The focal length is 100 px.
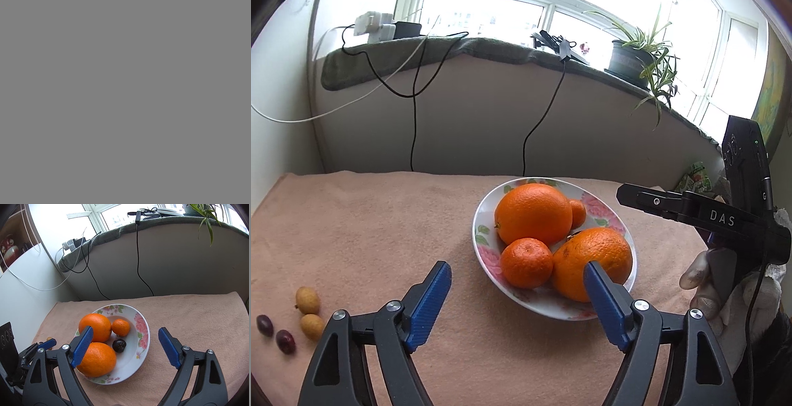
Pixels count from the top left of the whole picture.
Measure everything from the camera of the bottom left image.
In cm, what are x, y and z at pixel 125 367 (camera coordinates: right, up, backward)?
(0.1, -10.8, -13.3)

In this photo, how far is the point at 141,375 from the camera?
0.128m

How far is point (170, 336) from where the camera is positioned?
88mm

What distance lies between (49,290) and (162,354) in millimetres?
612

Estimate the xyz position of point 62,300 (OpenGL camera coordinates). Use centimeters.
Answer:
(-40.3, 0.9, -52.4)

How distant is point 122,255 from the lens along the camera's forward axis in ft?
1.035

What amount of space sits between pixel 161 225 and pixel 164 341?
0.999 feet

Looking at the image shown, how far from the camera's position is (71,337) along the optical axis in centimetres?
24.8

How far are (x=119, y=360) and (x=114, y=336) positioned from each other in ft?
0.190

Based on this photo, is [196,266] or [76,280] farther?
[76,280]

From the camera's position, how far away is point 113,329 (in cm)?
18.3

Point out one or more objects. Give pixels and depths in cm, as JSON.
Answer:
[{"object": "dark little fruit", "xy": [119, 345], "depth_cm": 16.4}]

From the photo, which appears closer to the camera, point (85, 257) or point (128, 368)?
point (128, 368)

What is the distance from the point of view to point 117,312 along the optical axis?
0.731ft

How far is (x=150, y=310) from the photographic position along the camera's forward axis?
8.69 inches

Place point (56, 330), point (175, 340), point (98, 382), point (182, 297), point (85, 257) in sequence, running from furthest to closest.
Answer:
1. point (85, 257)
2. point (56, 330)
3. point (182, 297)
4. point (98, 382)
5. point (175, 340)

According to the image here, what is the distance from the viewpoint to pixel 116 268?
14.20 inches

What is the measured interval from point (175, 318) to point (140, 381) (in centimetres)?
14.3
